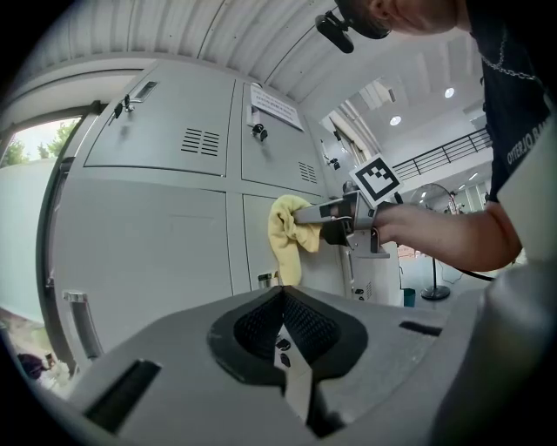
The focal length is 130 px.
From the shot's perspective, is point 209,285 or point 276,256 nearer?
point 209,285

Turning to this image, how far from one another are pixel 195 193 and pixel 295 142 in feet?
1.148

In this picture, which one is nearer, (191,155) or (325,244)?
(191,155)

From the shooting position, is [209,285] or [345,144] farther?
[345,144]

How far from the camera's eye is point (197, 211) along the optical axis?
0.181 m

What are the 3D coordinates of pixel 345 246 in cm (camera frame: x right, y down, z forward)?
(21.6, 8.1, 39.8)

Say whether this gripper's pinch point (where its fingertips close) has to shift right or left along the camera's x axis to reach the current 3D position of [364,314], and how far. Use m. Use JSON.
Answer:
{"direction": "right", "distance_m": 0.036}

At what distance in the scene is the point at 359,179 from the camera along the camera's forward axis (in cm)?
17.3

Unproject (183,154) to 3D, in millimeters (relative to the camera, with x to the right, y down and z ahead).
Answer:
(-167, -117, 183)

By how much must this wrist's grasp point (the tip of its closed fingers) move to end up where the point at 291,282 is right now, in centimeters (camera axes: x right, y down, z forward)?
(1.6, 6.4, 13.0)

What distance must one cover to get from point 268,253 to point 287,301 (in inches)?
5.72

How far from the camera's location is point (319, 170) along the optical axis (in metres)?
0.428

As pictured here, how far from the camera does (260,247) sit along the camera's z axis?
232 mm

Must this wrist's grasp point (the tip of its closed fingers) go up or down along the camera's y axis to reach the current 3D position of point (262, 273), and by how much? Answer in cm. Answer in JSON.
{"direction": "down", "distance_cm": 3.8}

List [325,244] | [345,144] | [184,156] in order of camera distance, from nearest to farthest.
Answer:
[184,156] → [325,244] → [345,144]

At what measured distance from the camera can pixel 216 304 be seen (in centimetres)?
6.9

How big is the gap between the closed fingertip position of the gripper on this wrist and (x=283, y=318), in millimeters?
32

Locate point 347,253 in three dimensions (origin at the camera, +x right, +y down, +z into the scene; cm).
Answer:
(22.4, 10.2, 39.7)

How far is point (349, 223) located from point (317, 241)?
6.7 cm

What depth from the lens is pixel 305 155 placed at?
0.400m

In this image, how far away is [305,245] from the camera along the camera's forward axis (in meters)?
0.243

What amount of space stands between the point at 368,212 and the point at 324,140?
510 mm

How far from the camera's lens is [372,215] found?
167mm

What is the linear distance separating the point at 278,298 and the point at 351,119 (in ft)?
18.210

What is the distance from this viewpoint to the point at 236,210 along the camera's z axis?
0.222 metres

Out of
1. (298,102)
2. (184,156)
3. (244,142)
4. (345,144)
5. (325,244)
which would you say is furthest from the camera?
(345,144)

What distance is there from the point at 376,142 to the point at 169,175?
7.001 metres
